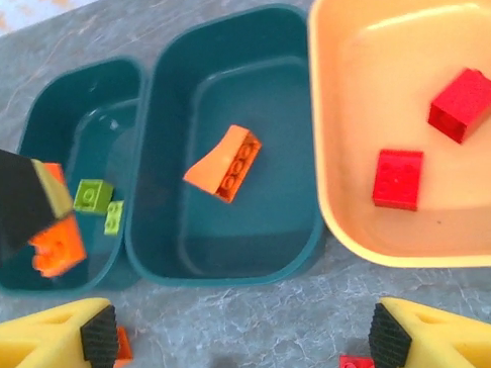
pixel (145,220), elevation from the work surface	5.0 centimeters.
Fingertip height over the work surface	22.5 centimeters.
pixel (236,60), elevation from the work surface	1.7 centimeters.
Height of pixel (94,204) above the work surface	2.5 centimeters.
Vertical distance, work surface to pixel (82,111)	1.8 centimeters.
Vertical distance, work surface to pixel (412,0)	2.6 centimeters.
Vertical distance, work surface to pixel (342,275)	0.0 centimeters.
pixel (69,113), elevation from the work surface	2.7 centimeters.
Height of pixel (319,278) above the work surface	0.0 centimeters.
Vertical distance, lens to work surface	31.6 centimeters.
